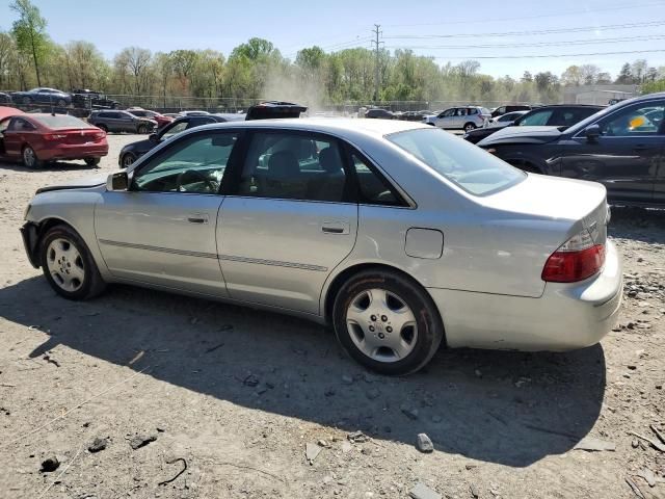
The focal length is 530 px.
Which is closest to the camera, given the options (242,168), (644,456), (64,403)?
(644,456)

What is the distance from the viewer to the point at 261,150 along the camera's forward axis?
377cm

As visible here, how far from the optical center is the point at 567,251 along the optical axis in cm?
284

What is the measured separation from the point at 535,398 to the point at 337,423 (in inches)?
47.5

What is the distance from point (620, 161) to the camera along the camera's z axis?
22.7 ft

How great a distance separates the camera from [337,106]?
6688 centimetres

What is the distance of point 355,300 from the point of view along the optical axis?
337 cm

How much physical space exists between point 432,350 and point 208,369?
1500mm

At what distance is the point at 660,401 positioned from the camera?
3.10m

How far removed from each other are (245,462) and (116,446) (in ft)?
2.32

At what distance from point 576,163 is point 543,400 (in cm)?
498

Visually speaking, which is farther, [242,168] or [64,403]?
[242,168]

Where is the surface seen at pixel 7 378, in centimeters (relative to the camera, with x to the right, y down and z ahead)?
(-212, 85, 344)

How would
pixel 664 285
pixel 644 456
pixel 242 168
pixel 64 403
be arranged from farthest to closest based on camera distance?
pixel 664 285 > pixel 242 168 > pixel 64 403 > pixel 644 456

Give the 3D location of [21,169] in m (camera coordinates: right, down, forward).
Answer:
(-8.15, -2.08, 13.79)

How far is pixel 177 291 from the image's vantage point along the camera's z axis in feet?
13.7

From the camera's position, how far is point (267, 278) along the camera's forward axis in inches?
144

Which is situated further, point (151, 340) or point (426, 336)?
point (151, 340)

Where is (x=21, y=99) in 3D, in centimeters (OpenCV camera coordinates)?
(-2625, -1267, 4444)

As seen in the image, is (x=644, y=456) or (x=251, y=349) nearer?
(x=644, y=456)

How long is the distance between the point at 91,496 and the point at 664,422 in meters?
2.98

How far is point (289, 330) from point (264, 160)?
133 cm

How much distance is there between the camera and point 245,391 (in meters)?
3.28
